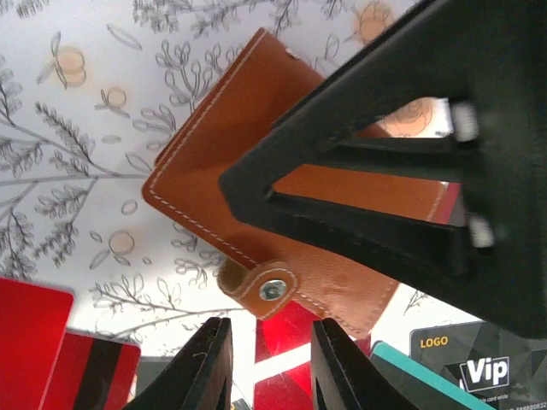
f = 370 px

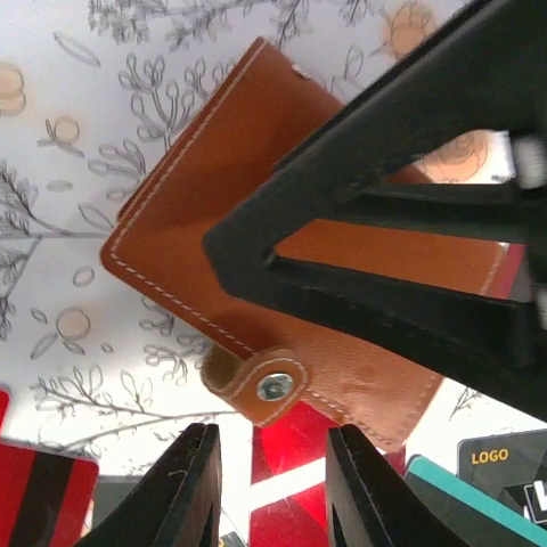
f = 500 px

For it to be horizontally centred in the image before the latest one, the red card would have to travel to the right.
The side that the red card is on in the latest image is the left.
